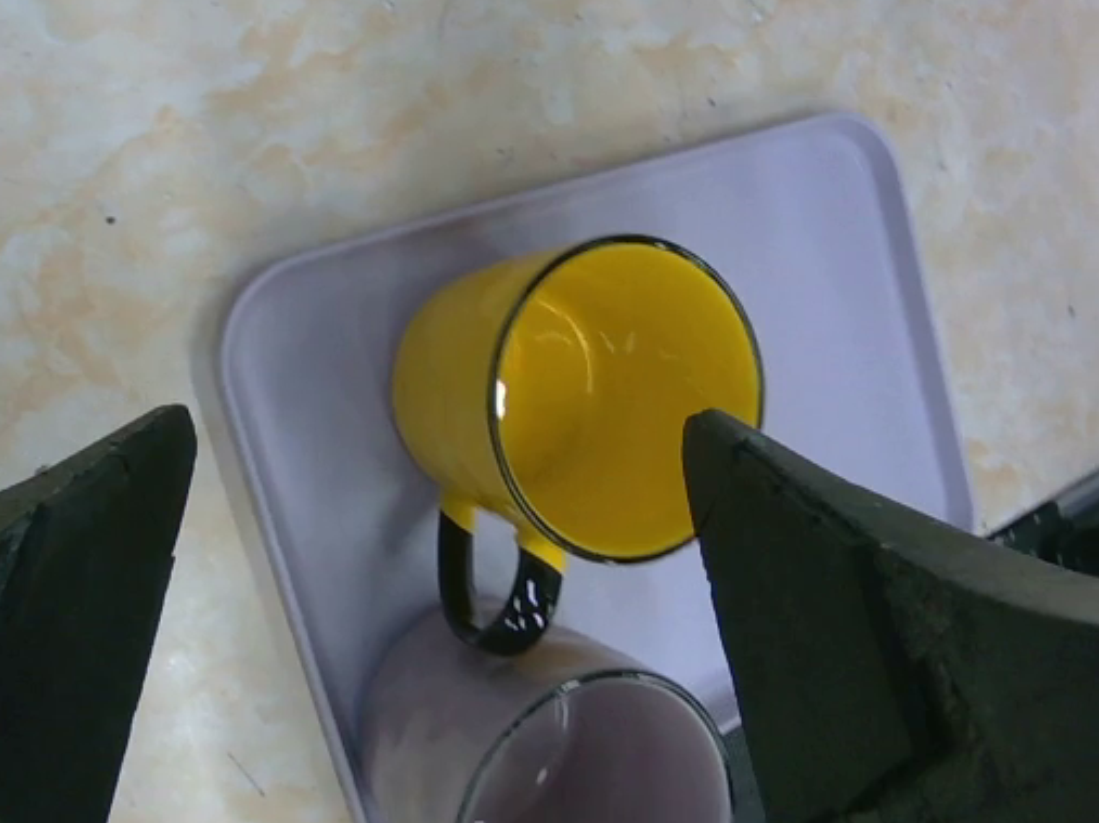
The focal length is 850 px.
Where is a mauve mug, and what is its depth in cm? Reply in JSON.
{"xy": [560, 741], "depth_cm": 29.6}
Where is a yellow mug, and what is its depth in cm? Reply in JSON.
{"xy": [556, 373], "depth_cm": 30.4}
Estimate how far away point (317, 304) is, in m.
0.280
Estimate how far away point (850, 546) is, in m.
0.088
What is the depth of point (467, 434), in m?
0.227
